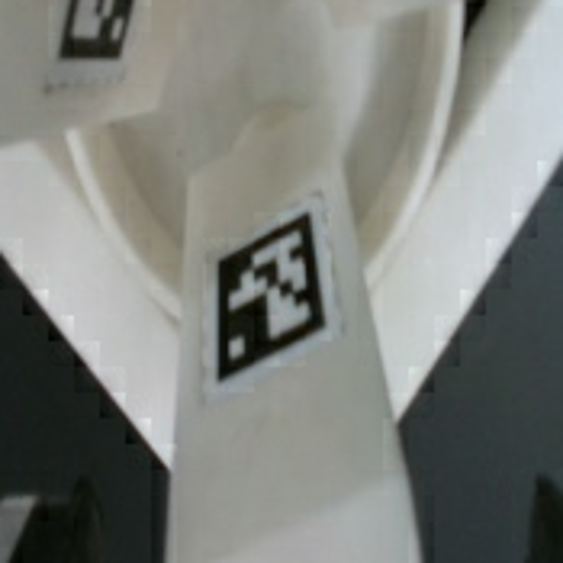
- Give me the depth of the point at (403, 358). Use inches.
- 5.4 inches.
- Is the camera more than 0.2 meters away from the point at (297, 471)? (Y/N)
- N.
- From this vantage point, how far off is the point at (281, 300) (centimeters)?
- 9.3 centimeters.
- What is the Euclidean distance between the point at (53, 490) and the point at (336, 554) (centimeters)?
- 14.1 centimeters.
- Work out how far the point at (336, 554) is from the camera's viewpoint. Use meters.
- 0.072 meters.
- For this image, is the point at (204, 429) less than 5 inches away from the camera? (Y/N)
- Y.
